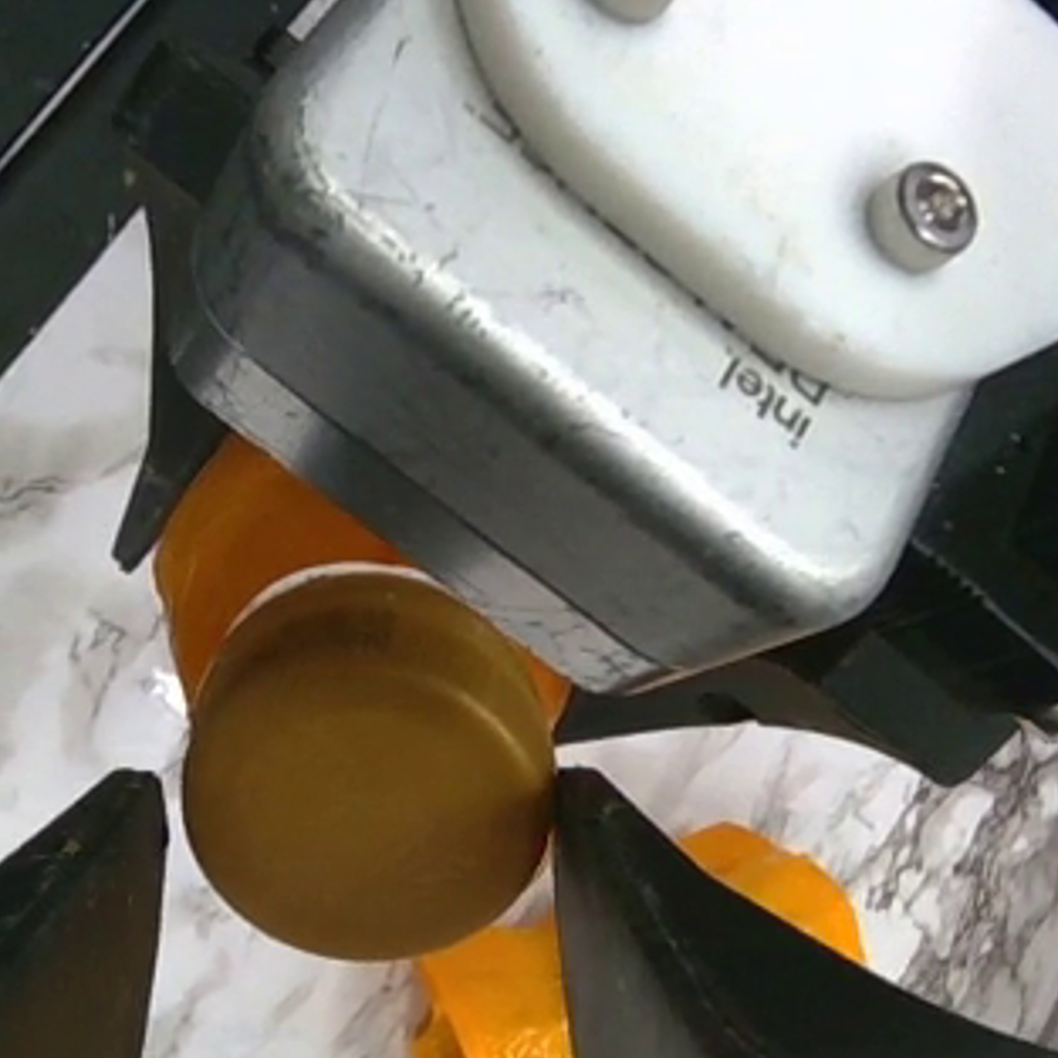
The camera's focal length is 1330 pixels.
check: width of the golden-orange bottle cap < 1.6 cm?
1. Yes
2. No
2
